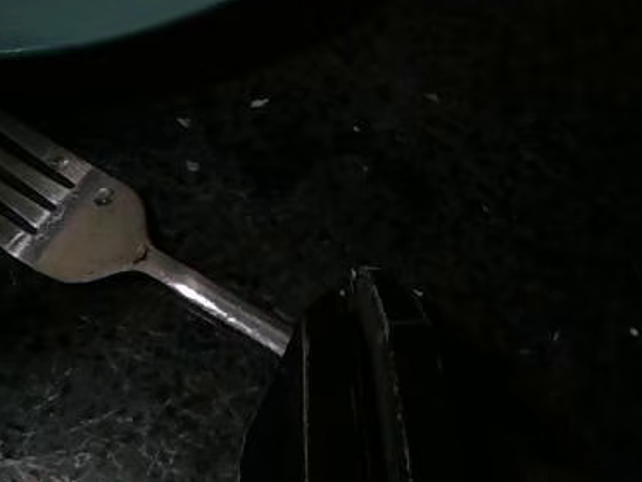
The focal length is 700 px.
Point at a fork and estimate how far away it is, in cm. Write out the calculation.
Pixel: (47, 206)
Edges: (57, 279), (116, 180)
Span in pixels = √((116 − 57)² + (279 − 180)²) = 115 px
Physical span ≈ 2.1 cm
Distance = focal length × physical span / span in pixels = 700 × 2.1 / 115 = 12.8 cm
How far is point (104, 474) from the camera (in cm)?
10.6
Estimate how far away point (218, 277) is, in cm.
11.5
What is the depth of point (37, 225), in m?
0.13
